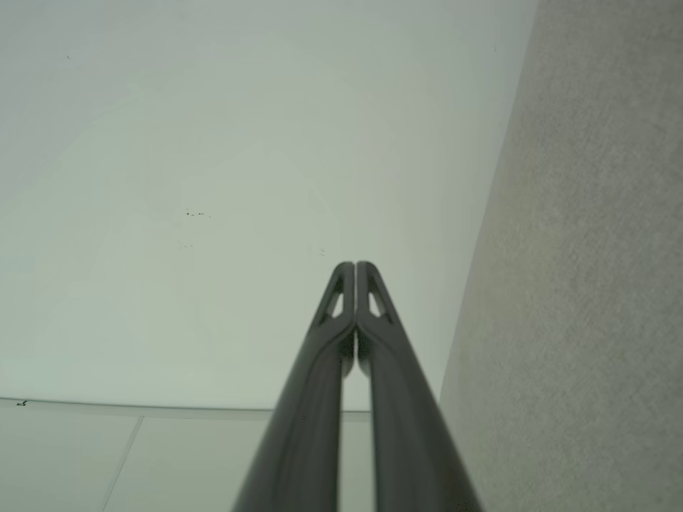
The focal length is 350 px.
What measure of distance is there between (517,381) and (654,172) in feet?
0.680

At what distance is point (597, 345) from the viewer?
0.198 m

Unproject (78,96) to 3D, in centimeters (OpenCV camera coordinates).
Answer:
(-40.7, -24.8, 53.1)

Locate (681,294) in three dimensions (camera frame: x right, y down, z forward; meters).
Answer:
(0.150, 0.017, 0.144)

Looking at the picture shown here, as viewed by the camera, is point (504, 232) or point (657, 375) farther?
point (504, 232)

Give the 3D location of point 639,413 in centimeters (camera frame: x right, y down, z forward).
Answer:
(15.1, 8.0, 16.7)

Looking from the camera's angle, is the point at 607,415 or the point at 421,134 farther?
the point at 421,134

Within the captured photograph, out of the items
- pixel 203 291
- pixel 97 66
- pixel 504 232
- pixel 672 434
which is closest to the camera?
pixel 672 434

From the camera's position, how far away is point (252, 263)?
0.681 meters

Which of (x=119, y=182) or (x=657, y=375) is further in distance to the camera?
(x=119, y=182)

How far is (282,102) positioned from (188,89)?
0.469 feet

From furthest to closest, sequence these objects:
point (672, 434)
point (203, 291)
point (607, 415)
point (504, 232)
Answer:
point (203, 291) → point (504, 232) → point (607, 415) → point (672, 434)

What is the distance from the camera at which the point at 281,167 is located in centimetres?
59.1

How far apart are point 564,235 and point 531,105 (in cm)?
12.2

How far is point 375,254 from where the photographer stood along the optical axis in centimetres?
67.8

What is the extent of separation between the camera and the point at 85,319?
0.762 meters

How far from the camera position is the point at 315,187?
1.995 feet

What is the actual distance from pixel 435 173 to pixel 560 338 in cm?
40.7

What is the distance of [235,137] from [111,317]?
504mm

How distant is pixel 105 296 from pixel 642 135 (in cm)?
87.7

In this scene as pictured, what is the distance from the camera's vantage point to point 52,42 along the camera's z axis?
491mm

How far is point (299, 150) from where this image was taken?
575 millimetres

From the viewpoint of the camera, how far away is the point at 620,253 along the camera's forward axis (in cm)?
17.9
